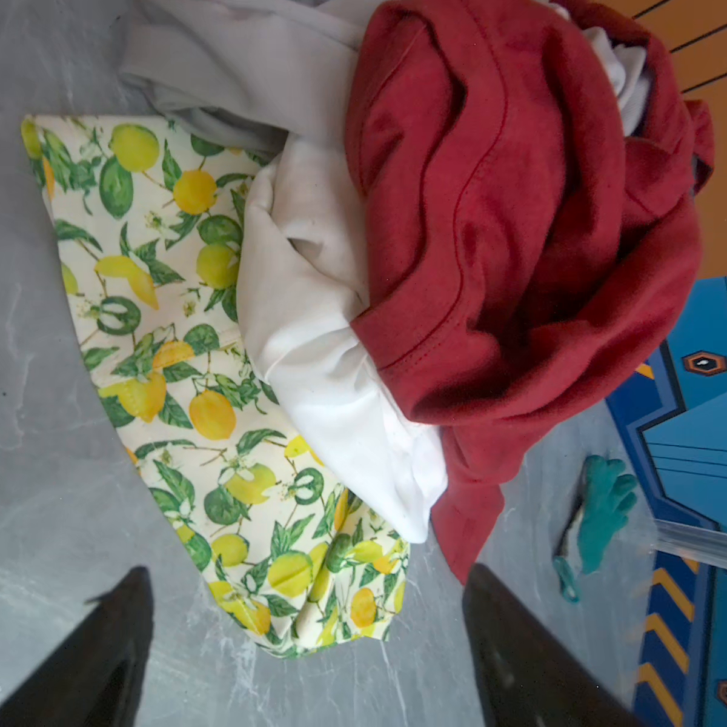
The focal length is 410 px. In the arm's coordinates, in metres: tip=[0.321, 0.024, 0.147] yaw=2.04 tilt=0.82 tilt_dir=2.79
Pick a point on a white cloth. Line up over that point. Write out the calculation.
White cloth: pixel (303, 289)
Spot straight below the gripper: (140, 482)
Gap right in the image ≈ 0.039 m
Gap up in the image ≈ 0.081 m
Image right, in the arm's axes = (cos(yaw), sin(yaw)) = (cos(2.04), sin(2.04)) = (-0.452, 0.892)
Image up, in the arm's axes = (-sin(yaw), cos(yaw)) = (-0.892, -0.452)
Move = gap right × image right + gap up × image up = 0.039 × (-0.452, 0.892) + 0.081 × (-0.892, -0.452) = (-0.090, -0.002) m
Target = tip + move = (0.321, 0.024) + (-0.090, -0.002) = (0.231, 0.022) m
Distance to move = √((-0.090)² + (-0.002)²) = 0.090 m
Lined up before moving (within 0.02 m)? 0.090 ≥ 0.02, so no
